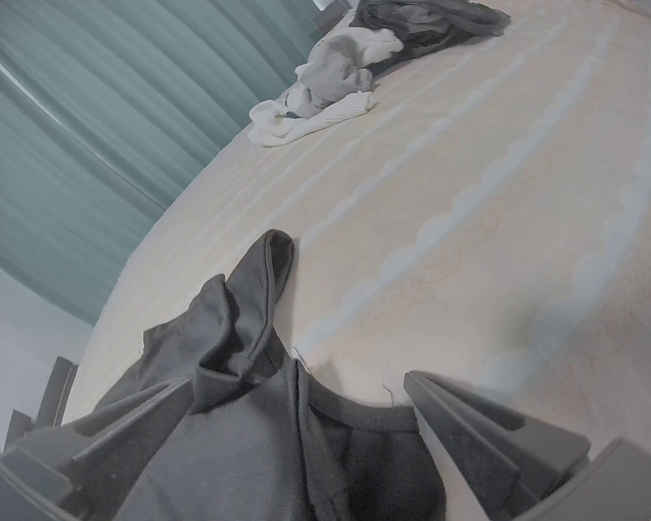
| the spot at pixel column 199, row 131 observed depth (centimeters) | 122.9 |
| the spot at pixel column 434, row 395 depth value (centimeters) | 6.9 |
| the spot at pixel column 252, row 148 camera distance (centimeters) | 56.0 |
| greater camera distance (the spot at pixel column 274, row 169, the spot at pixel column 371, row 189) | spot at pixel column 274, row 169 |
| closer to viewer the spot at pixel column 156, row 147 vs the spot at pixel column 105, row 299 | spot at pixel column 156, row 147 |
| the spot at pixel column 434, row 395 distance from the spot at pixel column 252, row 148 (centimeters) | 64.1 |
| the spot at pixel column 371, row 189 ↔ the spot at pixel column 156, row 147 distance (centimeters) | 162.5 |
